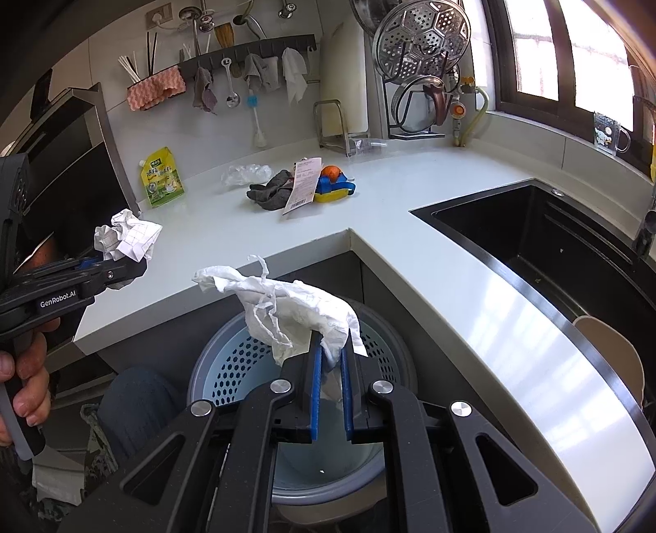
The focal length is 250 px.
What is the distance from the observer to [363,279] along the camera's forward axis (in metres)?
0.40

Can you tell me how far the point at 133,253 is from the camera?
145 millimetres

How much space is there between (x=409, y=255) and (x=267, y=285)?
19.9 cm

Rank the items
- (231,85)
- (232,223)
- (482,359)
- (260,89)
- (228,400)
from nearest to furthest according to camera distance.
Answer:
(482,359)
(228,400)
(232,223)
(231,85)
(260,89)

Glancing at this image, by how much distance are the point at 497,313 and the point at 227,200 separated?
0.55 m

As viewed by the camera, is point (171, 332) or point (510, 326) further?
point (171, 332)

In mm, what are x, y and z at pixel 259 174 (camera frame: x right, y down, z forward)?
(-165, -248, 543)

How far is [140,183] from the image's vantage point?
0.62 metres

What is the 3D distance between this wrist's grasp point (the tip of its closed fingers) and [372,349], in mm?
219

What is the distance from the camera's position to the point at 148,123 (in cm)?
52.1

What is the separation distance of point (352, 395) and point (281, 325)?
0.06 metres

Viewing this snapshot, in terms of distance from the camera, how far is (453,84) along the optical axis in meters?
0.52

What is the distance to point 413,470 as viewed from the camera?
43 mm

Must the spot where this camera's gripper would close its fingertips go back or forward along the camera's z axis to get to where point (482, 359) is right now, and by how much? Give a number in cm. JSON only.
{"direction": "forward", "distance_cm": 3.5}

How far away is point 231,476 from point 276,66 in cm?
88.9

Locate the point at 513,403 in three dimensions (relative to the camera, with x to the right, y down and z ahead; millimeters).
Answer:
(136, 91, 132)

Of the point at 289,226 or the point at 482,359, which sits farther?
the point at 289,226

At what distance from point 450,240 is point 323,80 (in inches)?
26.83

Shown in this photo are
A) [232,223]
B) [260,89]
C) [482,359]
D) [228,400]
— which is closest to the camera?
[482,359]

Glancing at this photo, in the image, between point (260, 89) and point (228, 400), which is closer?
point (228, 400)

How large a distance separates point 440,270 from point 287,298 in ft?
0.62

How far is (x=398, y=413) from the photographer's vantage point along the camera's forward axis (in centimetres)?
6.3

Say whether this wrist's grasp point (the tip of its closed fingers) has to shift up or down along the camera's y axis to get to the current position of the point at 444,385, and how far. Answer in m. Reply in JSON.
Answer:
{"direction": "down", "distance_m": 0.083}

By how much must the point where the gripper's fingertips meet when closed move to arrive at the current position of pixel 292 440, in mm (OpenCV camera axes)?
(-12, 11, -66)

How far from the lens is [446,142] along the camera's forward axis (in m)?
0.66

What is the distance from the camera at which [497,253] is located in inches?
18.33

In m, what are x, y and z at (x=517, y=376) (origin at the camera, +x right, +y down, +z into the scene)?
(0.145, 0.075, 0.143)
